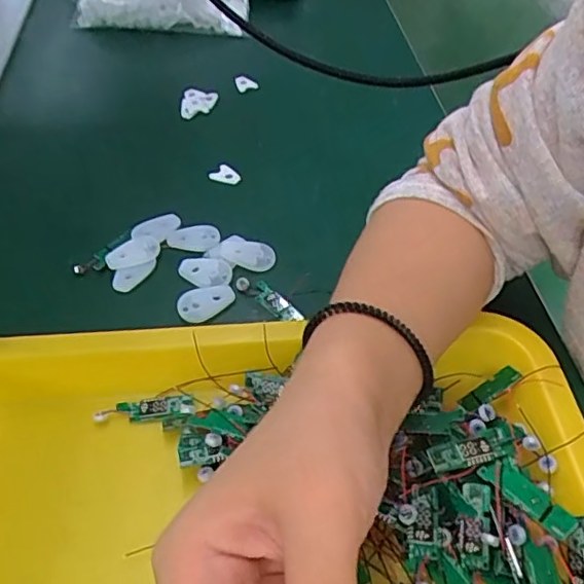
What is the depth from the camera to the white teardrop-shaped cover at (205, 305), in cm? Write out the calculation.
Opposite edges: (177, 312), (235, 293)
True size parallel to the image plane ≈ 3.8 cm
Apparent size = √((235 - 177)² + (312 - 293)²) = 61 px
Focal length ≈ 600 px
Depth = focal length × true size / apparent size = 600 × 3.8 / 61 = 37.4 cm
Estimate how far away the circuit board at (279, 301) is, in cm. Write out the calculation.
Opposite edges: (256, 283), (302, 320)
True size parallel to the image plane ≈ 3.7 cm
Apparent size = √((302 - 256)² + (320 - 283)²) = 59 px
Depth = focal length × true size / apparent size = 600 × 3.7 / 59 = 37.6 cm
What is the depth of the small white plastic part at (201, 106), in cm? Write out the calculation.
Opposite edges: (180, 103), (216, 103)
True size parallel to the image plane ≈ 3.2 cm
Apparent size = 216 - 180 = 36 px
Depth = focal length × true size / apparent size = 600 × 3.2 / 36 = 53.3 cm
